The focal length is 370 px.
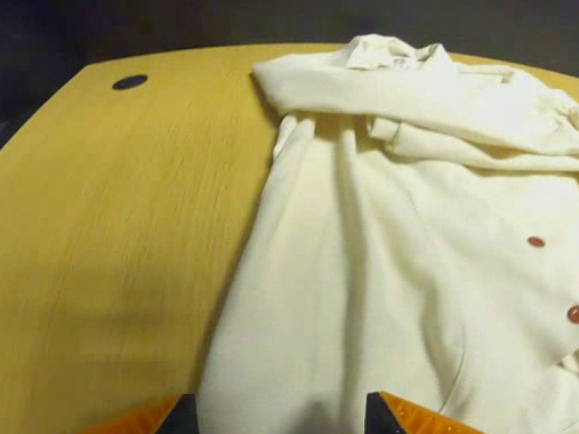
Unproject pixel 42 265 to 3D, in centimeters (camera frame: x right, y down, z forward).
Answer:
(-18.3, 3.9, 22.5)

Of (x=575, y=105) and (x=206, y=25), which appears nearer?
(x=575, y=105)

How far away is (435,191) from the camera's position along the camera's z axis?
0.266 meters

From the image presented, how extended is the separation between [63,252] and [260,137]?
20.8 centimetres

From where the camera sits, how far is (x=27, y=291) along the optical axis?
20.7 cm

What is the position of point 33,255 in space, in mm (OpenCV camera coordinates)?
(-198, 31, 231)

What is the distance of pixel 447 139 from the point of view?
28.1 cm

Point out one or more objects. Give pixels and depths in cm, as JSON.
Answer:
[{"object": "wooden worktop", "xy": [57, 238], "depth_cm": 24.5}, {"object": "cream buttoned garment", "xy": [423, 272], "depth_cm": 20.5}]

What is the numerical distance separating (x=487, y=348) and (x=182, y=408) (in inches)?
6.22

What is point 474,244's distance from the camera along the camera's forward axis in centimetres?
22.5

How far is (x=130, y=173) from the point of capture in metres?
0.301

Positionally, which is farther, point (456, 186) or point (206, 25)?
point (206, 25)

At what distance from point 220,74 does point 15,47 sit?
1.347 feet

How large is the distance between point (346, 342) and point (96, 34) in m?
0.629

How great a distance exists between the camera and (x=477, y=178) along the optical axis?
0.276 meters

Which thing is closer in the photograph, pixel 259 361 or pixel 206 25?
pixel 259 361

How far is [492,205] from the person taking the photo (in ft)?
0.836

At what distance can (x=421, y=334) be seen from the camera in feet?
0.593
